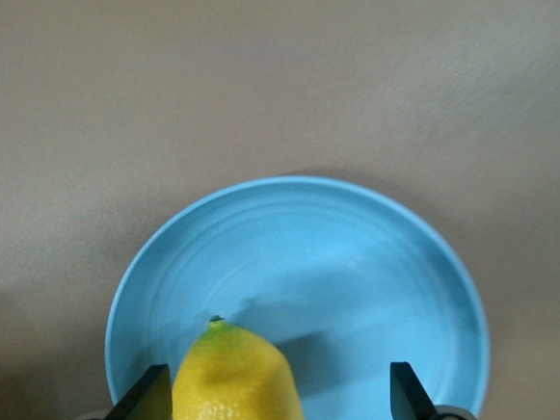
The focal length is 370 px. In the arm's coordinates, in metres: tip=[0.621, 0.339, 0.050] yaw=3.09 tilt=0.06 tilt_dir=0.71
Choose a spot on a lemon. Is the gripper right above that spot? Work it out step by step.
Lemon: pixel (238, 413)
Going straight down, the gripper lands at: (285, 347)
Gap right in the picture ≈ -0.017 m
Gap up in the picture ≈ -0.014 m
Picture right, in the arm's axes = (cos(yaw), sin(yaw)) = (cos(3.09), sin(3.09)) = (-0.999, 0.052)
Picture up, in the arm's axes = (-sin(yaw), cos(yaw)) = (-0.052, -0.999)
Move = gap right · picture right + gap up · picture up = -0.017 · (-0.999, 0.052) + (-0.014) · (-0.052, -0.999) = (0.018, 0.013) m
New position = tip + move = (0.621, 0.339) + (0.018, 0.013) = (0.639, 0.352) m
Distance to move = √(0.018² + 0.013²) = 0.022 m
Lined up (within 0.02 m)? 0.022 ≥ 0.02, so no
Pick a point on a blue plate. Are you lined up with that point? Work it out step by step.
Blue plate: pixel (321, 265)
Going straight down, the gripper lands at: (285, 347)
Gap right in the picture ≈ 0.018 m
Gap up in the picture ≈ 0.036 m
Picture right, in the arm's axes = (cos(yaw), sin(yaw)) = (cos(3.09), sin(3.09)) = (-0.999, 0.052)
Picture up, in the arm's axes = (-sin(yaw), cos(yaw)) = (-0.052, -0.999)
Move = gap right · picture right + gap up · picture up = 0.018 · (-0.999, 0.052) + 0.036 · (-0.052, -0.999) = (-0.020, -0.035) m
New position = tip + move = (0.621, 0.339) + (-0.020, -0.035) = (0.601, 0.304) m
Distance to move = √((-0.020)² + (-0.035)²) = 0.040 m
Lined up (within 0.02 m)? 0.040 ≥ 0.02, so no
